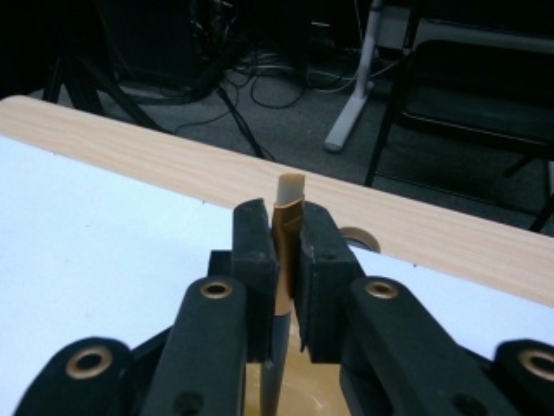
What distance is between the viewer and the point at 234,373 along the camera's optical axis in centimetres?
5.2

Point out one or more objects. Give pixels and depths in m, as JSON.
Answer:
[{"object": "thin gold-brown flat-tipped stick", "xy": [286, 234], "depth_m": 0.092}]

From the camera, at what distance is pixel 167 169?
1.435 ft

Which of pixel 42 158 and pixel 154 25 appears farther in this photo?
pixel 154 25

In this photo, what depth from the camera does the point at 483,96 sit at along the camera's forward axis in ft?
3.062

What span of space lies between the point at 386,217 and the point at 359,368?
1.108 ft

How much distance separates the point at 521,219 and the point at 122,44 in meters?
1.651

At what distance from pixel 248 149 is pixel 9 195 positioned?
116.1cm

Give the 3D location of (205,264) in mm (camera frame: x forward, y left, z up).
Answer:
(322, 63, -49)

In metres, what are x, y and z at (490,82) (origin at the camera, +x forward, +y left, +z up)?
(0.969, -0.524, 0.310)

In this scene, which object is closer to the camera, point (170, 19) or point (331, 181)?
point (331, 181)

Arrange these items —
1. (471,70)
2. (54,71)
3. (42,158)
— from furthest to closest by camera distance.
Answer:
(54,71) → (471,70) → (42,158)

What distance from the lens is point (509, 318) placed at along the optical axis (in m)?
0.297

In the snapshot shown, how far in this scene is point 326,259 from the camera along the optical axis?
0.078 metres

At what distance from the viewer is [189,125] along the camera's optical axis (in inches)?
63.09

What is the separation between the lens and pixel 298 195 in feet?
0.305

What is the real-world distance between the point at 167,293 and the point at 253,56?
193.8 cm

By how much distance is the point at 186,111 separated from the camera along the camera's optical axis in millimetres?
1673
